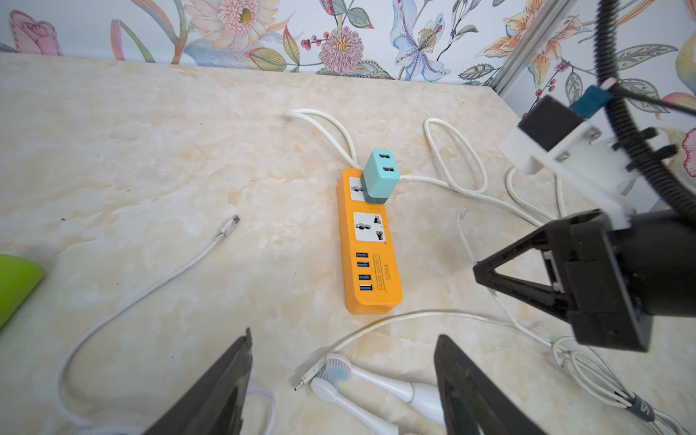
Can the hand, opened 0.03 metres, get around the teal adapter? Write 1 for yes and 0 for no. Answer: 0
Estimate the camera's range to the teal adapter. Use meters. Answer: 0.254
